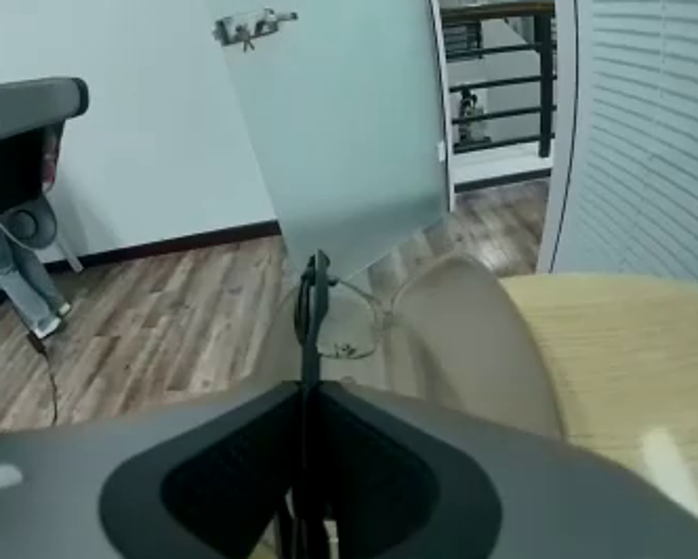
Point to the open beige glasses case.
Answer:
(480, 339)

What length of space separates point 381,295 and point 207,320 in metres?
0.765

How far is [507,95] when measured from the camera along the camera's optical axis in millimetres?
1528

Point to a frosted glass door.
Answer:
[284, 13]

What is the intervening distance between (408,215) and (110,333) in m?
1.569

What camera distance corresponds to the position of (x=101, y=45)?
3.261 feet

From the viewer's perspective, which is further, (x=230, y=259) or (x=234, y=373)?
(x=230, y=259)

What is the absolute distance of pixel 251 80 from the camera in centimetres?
74.0

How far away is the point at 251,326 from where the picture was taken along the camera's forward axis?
127.0cm

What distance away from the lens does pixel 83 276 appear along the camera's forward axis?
1.818 metres

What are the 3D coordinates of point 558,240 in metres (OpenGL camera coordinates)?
(0.466, 0.073, -0.649)

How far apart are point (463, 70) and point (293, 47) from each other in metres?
1.107

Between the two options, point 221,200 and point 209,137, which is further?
point 221,200

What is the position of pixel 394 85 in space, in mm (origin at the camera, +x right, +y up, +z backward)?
(185, 721, -1055)

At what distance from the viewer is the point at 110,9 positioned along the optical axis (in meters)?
0.890

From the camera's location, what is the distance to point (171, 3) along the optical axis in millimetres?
930

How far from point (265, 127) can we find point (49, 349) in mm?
1678

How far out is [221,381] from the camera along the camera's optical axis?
109.4 centimetres

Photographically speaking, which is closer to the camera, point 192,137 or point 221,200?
point 192,137
